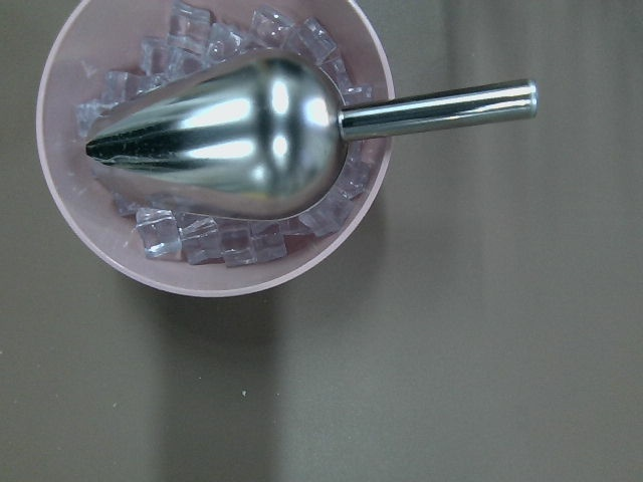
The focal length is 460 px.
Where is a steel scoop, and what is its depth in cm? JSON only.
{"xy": [242, 140], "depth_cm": 24.3}
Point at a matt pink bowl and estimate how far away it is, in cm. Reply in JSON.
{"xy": [98, 39], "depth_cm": 27.8}
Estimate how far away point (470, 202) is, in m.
0.347
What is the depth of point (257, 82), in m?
0.243
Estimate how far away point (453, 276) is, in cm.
34.6
